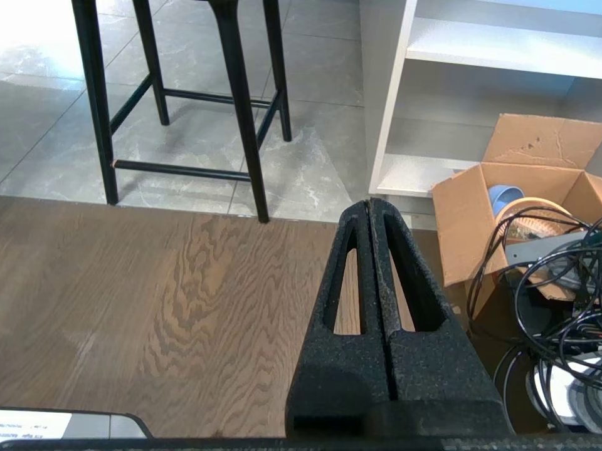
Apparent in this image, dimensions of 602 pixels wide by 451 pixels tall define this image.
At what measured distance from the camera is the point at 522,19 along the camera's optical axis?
896 millimetres

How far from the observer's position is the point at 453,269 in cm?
77.5

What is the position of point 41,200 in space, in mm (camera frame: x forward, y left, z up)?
(1106, 672, 66)

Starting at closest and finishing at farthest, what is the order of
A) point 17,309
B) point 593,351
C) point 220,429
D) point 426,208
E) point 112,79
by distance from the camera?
1. point 593,351
2. point 220,429
3. point 17,309
4. point 426,208
5. point 112,79

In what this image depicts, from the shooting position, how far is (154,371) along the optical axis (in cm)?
80.2

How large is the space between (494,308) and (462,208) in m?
0.238

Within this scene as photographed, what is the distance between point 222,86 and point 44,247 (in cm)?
85.9

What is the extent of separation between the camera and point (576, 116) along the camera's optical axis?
41.26 inches

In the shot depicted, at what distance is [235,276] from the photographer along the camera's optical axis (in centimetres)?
95.6

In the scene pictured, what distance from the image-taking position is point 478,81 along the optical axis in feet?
3.687

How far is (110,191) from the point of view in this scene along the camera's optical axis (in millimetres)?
1074

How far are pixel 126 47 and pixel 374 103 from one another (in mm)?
1221

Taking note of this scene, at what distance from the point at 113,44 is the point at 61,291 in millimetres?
1240

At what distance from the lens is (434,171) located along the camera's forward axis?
1.041 meters

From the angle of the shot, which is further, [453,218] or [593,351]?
[453,218]

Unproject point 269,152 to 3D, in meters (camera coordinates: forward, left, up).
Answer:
(1.279, 0.096, 0.230)

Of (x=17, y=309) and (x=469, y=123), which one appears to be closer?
(x=17, y=309)

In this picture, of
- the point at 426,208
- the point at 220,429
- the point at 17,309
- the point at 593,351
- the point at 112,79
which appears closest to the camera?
the point at 593,351

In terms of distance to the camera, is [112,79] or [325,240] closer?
[325,240]

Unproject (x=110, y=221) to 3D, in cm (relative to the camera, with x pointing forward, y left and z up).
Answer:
(106.5, 48.0, 1.1)

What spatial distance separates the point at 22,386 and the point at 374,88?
3.291 feet

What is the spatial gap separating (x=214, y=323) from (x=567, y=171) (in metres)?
0.875

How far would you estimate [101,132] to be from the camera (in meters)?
0.965
